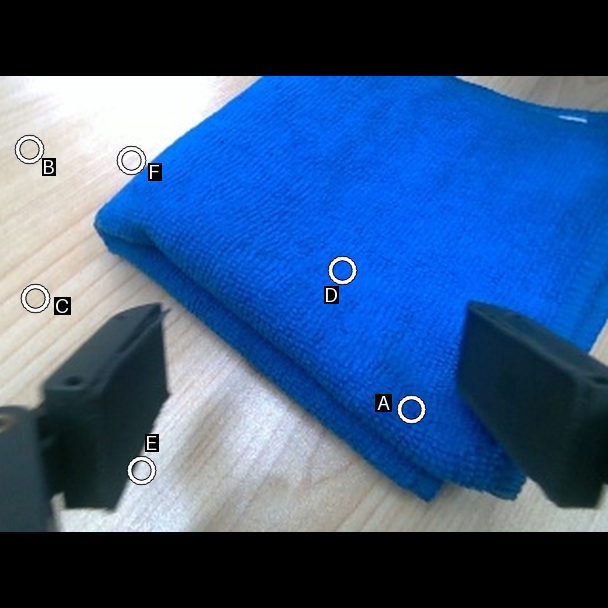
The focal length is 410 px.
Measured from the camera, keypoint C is 0.14 metres away.
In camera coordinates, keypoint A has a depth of 0.11 metres.
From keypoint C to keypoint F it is 0.08 metres.
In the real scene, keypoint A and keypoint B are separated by 0.20 metres, point to point.
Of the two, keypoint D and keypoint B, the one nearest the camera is keypoint D.
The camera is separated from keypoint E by 0.11 metres.
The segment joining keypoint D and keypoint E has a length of 0.08 metres.
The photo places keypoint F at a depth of 0.18 metres.
